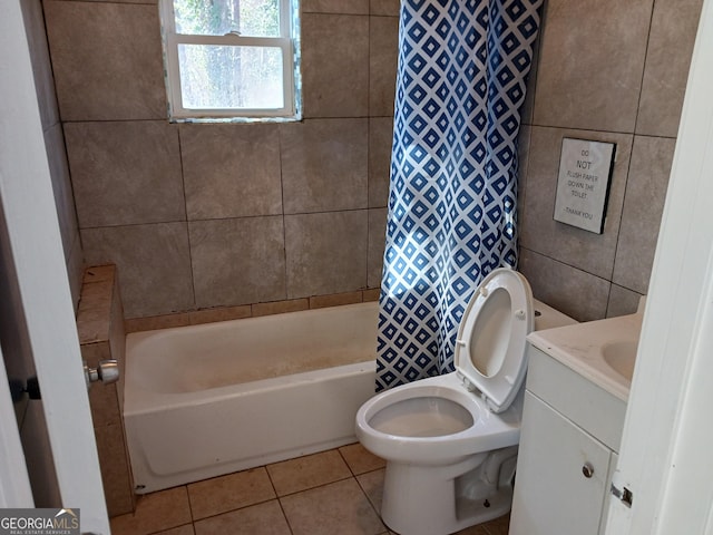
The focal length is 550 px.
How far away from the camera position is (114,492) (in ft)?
6.46

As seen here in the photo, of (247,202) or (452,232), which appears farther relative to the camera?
(247,202)

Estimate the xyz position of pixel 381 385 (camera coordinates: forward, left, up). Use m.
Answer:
(2.33, -0.11, -0.50)

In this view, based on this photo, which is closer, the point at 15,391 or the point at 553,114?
the point at 15,391

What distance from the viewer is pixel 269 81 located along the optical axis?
2.49 meters

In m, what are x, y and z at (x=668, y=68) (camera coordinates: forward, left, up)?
(1.63, -0.92, 0.59)

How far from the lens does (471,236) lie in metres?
2.12

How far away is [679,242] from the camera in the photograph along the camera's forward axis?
652mm

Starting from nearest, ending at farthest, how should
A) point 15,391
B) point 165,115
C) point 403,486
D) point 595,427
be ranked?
point 15,391
point 595,427
point 403,486
point 165,115

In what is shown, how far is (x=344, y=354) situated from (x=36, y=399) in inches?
89.0

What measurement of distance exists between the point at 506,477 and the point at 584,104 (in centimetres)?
138

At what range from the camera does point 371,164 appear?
106 inches

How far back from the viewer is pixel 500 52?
209cm

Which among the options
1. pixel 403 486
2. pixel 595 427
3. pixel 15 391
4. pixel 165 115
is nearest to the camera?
pixel 15 391

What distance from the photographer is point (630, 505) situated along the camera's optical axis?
29.8 inches

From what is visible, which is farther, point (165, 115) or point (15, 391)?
point (165, 115)

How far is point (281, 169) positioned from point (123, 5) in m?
0.89

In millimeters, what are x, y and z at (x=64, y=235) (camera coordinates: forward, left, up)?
(1806, 958, 104)

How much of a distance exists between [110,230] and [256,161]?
0.69 metres

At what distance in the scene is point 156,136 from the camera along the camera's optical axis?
2320 mm

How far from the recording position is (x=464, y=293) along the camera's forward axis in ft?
7.13

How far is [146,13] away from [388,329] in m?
1.58

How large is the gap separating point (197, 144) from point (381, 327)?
3.65 feet
